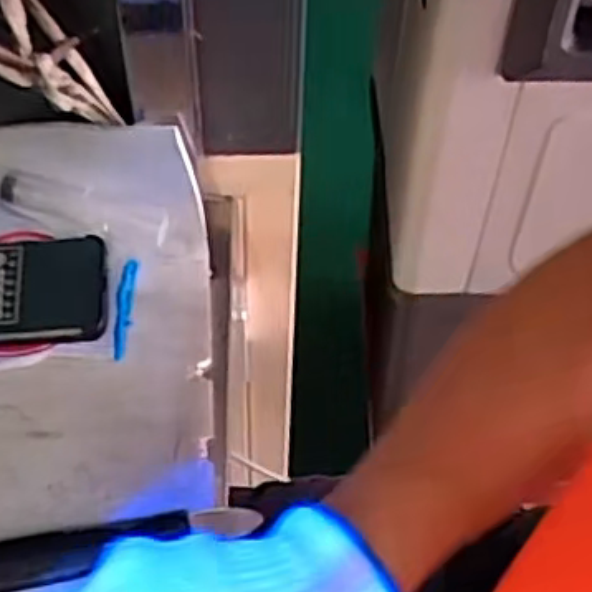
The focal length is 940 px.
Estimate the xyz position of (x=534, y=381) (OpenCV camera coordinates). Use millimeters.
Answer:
(109, 39, 429)

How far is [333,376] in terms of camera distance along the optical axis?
1.604 metres

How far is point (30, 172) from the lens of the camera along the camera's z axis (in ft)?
2.024

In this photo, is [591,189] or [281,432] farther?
[281,432]

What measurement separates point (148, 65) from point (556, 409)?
0.527m

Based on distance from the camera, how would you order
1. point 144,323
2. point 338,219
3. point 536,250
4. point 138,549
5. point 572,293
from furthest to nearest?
point 338,219 → point 536,250 → point 144,323 → point 572,293 → point 138,549

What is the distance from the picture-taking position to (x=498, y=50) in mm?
726

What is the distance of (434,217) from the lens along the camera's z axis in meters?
0.871

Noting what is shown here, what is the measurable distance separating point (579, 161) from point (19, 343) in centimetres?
49.5

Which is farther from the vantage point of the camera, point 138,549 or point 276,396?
point 276,396

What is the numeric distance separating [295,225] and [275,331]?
0.454ft

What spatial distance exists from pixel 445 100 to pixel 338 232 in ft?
3.646

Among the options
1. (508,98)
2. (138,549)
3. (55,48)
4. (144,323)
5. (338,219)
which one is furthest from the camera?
(338,219)

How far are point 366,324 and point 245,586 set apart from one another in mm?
1010

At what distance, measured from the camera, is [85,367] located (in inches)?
22.80

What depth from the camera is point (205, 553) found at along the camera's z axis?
369mm

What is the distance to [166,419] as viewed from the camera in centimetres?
56.5

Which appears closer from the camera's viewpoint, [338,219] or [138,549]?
[138,549]

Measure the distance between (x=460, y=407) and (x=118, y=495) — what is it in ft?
0.687

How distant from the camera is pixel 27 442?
0.548 meters

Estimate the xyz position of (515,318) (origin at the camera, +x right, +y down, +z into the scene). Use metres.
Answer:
(0.105, 0.011, 0.454)

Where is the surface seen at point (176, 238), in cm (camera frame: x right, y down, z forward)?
(-8.1, -3.8, 62.8)

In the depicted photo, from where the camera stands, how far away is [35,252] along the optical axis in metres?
0.618
